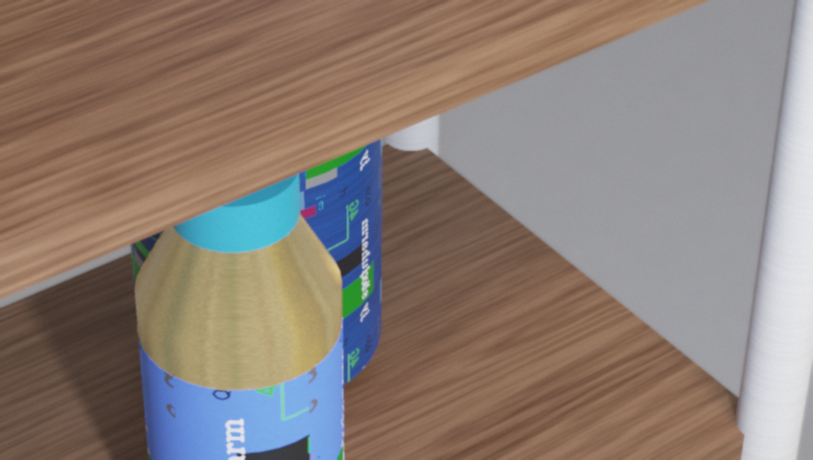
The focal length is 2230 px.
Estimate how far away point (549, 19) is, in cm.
46.6
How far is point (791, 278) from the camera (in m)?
0.566
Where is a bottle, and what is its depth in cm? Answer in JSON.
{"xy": [243, 335], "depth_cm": 50.8}
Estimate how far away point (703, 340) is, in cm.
220.2
